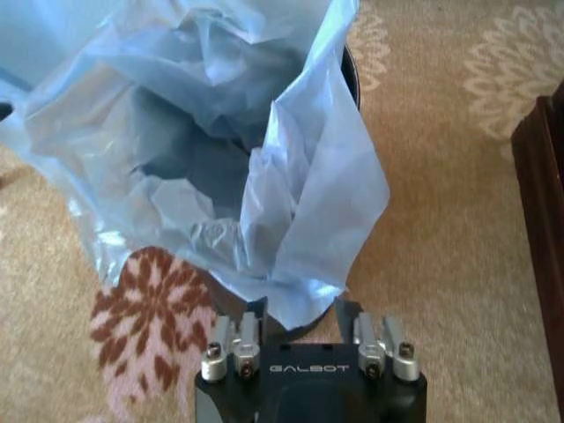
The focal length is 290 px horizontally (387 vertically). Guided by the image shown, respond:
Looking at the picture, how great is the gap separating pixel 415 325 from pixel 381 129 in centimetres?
28.4

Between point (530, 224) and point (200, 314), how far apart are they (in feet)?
1.719

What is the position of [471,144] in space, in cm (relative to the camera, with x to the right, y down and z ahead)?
(34.2, -9.9, 52.3)

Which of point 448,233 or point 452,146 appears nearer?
point 448,233

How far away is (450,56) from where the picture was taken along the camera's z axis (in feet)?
2.020

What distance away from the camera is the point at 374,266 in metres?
0.456

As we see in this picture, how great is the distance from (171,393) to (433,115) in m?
0.581

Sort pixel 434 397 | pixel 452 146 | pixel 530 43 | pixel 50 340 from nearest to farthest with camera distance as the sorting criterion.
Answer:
pixel 434 397
pixel 50 340
pixel 452 146
pixel 530 43

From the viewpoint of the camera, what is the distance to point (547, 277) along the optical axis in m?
0.402

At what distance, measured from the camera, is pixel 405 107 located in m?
0.574

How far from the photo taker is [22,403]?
0.414 m

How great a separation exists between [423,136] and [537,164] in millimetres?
172

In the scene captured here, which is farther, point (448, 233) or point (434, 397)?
point (448, 233)

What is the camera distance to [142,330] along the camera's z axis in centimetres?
44.0

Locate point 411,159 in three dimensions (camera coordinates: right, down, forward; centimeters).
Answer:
(23.2, -7.8, 52.4)

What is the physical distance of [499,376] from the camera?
38.0 centimetres

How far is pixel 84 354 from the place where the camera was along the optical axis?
43.3cm
